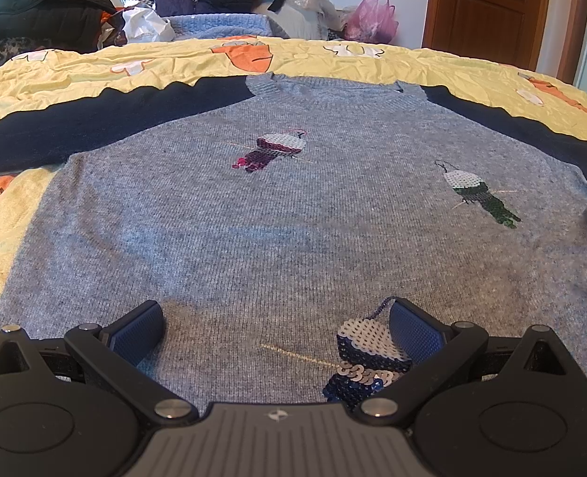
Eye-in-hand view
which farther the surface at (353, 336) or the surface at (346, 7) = the surface at (346, 7)
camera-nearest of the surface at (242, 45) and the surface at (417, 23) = the surface at (242, 45)
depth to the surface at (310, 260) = 17.0 cm
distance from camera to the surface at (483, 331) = 8.8 cm
